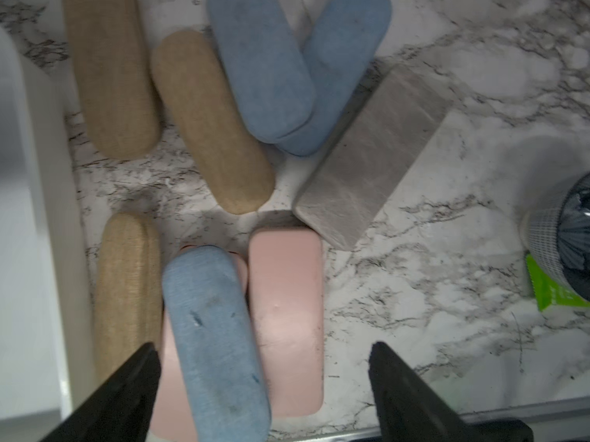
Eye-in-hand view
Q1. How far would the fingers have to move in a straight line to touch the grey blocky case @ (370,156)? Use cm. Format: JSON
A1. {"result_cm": 20.1}

